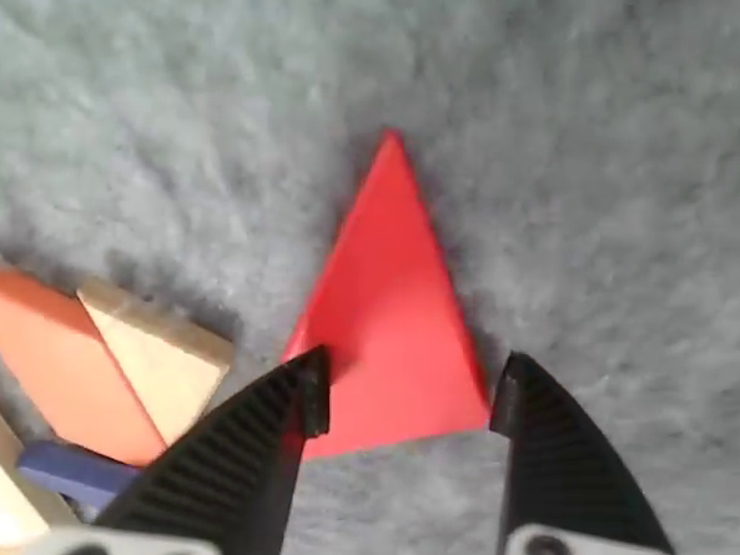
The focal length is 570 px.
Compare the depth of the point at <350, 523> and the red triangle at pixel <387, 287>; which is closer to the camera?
Of the point at <350, 523> and the red triangle at pixel <387, 287>, the one in front from the camera's view is the red triangle at pixel <387, 287>.
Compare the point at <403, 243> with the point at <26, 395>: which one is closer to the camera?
When the point at <403, 243> and the point at <26, 395> are compared by distance to the camera, the closer is the point at <403, 243>.
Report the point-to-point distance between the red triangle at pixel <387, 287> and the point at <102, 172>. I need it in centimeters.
The distance separating the red triangle at pixel <387, 287> and the point at <102, 172> is roughly 5.6cm.
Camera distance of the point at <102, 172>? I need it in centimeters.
The camera's distance to the point at <102, 172> comes out to 9.9cm.
